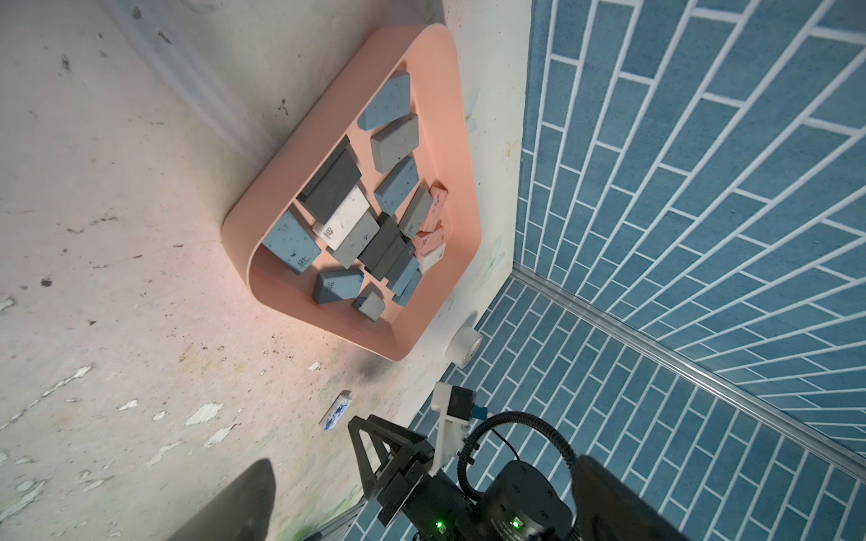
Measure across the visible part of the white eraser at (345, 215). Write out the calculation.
Actual size ~ 4.4 cm
Edges: (322, 239), (364, 197)
Size in pixels = sqrt((364 - 322)**2 + (239 - 197)**2) = 59 px
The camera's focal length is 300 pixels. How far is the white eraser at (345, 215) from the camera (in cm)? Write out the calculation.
Depth = focal length * actual size / size in pixels = 300 * 4.4 / 59 = 22.4 cm
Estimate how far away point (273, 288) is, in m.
0.20
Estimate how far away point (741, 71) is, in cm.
27.7
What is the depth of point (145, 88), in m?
0.12
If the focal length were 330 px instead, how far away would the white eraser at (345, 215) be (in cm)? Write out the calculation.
Depth = focal length * actual size / size in pixels = 330 * 4.4 / 59 = 24.6 cm
